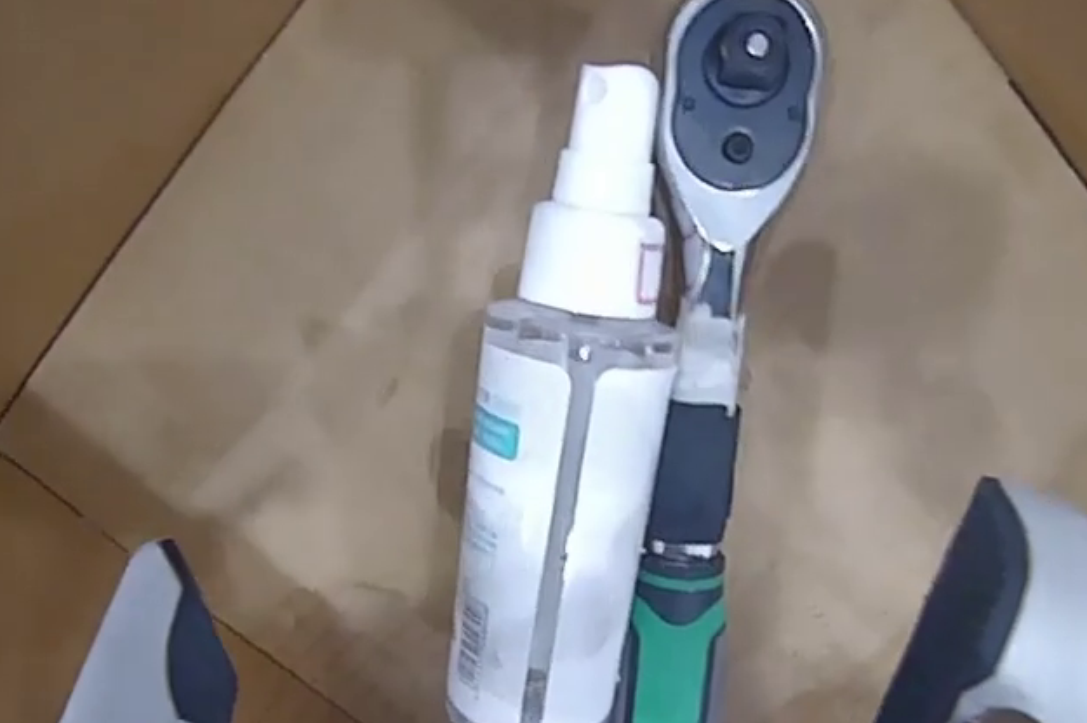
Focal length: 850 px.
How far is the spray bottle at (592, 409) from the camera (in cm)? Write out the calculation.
Real size ~ 3.7 cm
Edges: (477, 396), (665, 418)
Apparent size = sqrt((665 - 477)**2 + (418 - 396)**2) = 189 px
Distance from the camera = focal length * real size / apparent size = 850 * 3.7 / 189 = 16.6 cm
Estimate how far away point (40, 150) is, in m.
0.13
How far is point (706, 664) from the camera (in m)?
0.20
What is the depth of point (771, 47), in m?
0.16
